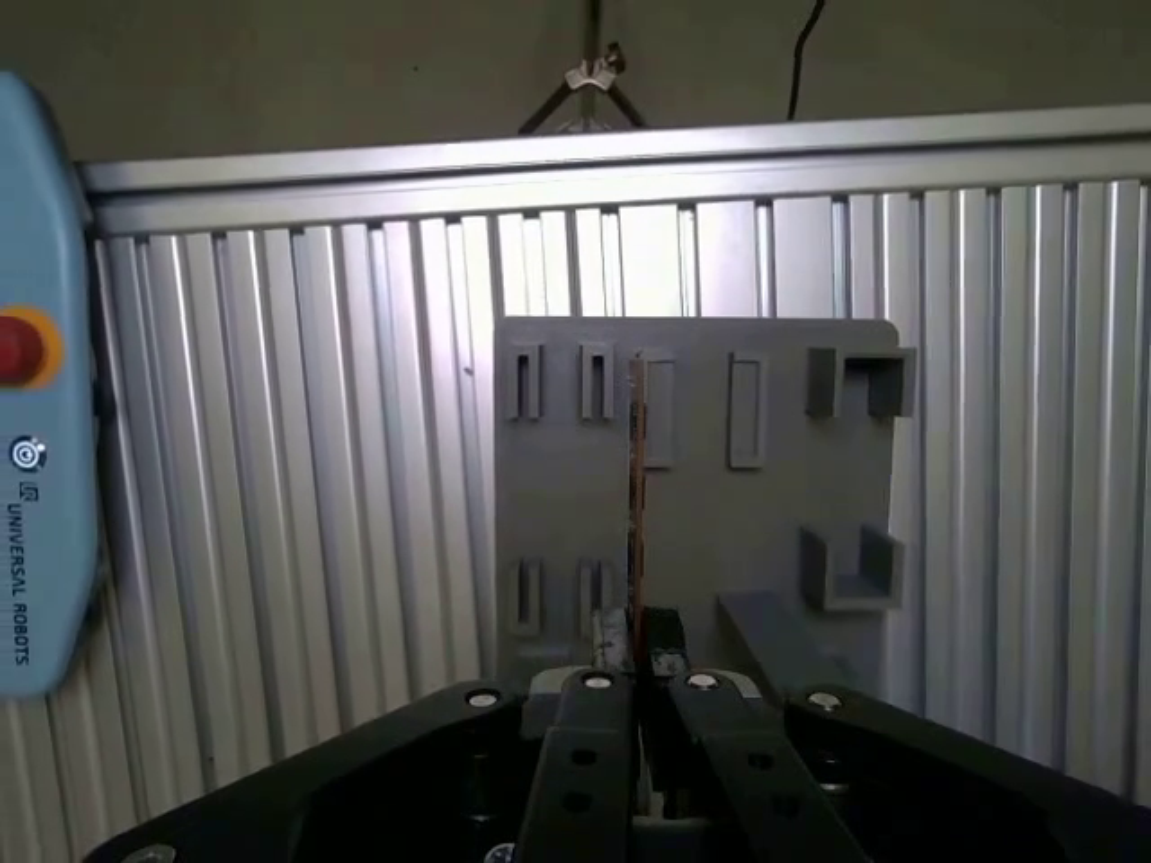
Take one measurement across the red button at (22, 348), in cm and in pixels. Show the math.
True size ≈ 2.8 cm
Edges: (22, 320), (22, 383)
Apparent size = 383 - 320 = 63 px
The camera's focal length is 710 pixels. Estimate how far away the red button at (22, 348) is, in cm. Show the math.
Distance from the camera = focal length * true size / apparent size = 710 * 2.8 / 63 = 31.6 cm
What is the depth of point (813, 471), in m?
0.367
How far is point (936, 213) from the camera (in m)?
0.360
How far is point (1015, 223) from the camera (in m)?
0.361
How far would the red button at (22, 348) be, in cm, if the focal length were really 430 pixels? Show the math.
Distance from the camera = focal length * true size / apparent size = 430 * 2.8 / 63 = 19.1 cm
